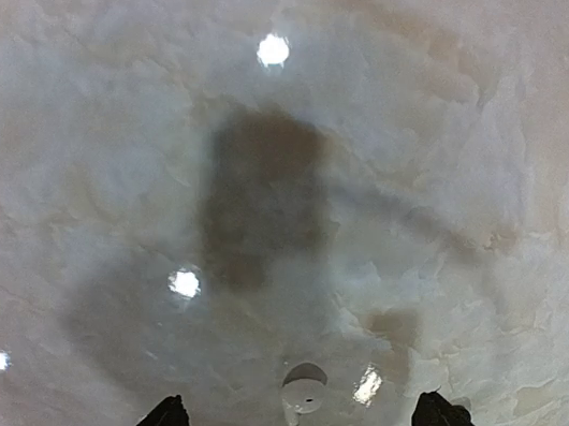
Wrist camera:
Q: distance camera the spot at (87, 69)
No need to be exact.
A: 0.11 m
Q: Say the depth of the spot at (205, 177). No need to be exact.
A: 0.12 m
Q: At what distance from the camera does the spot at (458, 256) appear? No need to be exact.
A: 0.13 m
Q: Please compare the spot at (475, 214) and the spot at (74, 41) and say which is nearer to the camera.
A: The spot at (74, 41)
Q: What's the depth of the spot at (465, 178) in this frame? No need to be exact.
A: 0.13 m
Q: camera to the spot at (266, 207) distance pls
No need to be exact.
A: 0.13 m
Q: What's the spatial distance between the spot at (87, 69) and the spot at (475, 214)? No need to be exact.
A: 0.15 m
